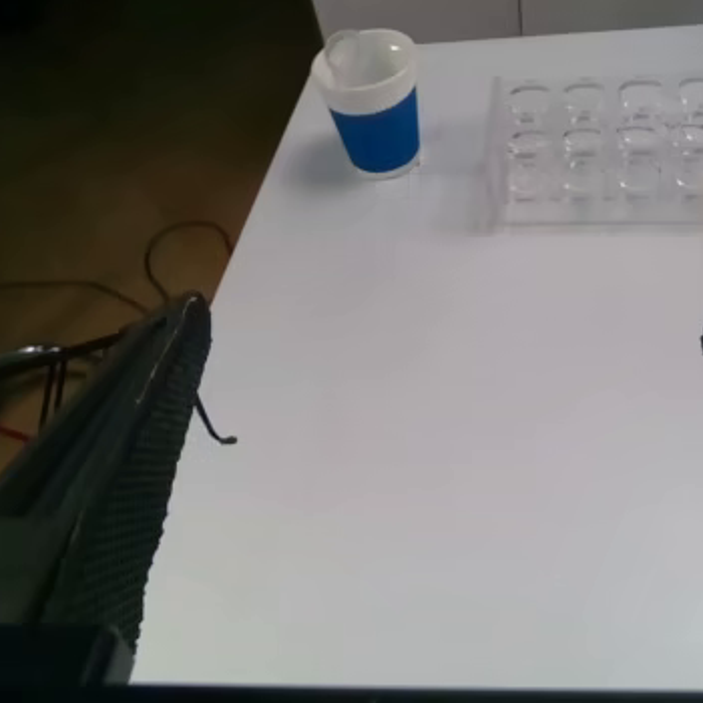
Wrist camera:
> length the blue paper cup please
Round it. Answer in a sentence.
I make the blue paper cup about 4 inches.
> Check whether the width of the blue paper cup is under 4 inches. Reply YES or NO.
YES
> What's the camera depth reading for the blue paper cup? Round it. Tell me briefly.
About 19 inches from the camera.
